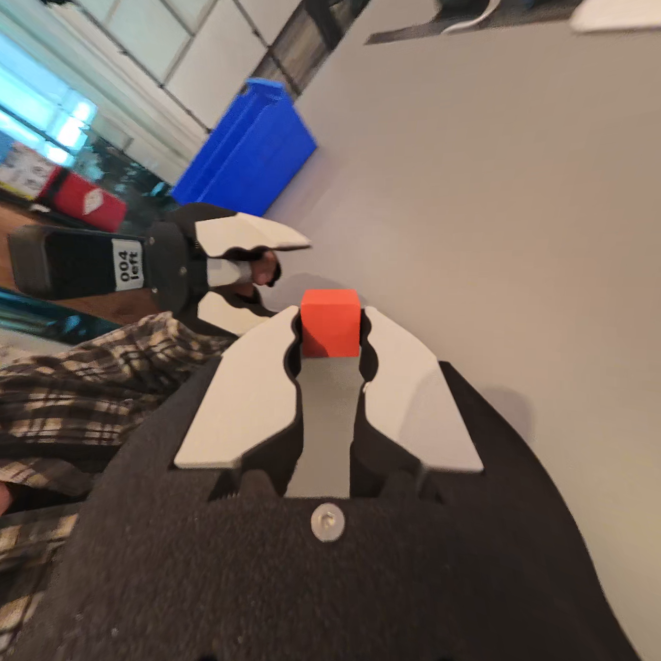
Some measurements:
[request] please estimate depth for pixel <546, 542>
Use a full sentence.
[reply] Along the camera's viewing axis, pixel <546, 542> is 0.051 m out.
[request] Can you tell how far pixel <629, 55> is from the camera? Use a full sentence.
[reply] The range from the camera to pixel <629, 55> is 0.226 m.
[request] What's the camera's distance to pixel <296, 19>? Use a full sentence.
[reply] The distance from the camera to pixel <296, 19> is 3.777 m.
[request] How far back from the lens is pixel <657, 128>? Use a full sentence.
[reply] The distance between the camera and pixel <657, 128> comes out to 0.197 m.
[request] Tell me the distance from the camera to pixel <472, 100>. Use a full sentence.
[reply] The camera is separated from pixel <472, 100> by 0.311 m.
[request] Which of pixel <13, 249> and pixel <376, 435> is the camera farther from? Use a full sentence.
[reply] Between pixel <13, 249> and pixel <376, 435>, the object deeper in the scene is pixel <13, 249>.
[request] If you stretched a string from pixel <472, 100> straight to pixel <376, 435>, how long would it be? Use a full sentence.
[reply] The vector from pixel <472, 100> to pixel <376, 435> has a length of 0.402 m.
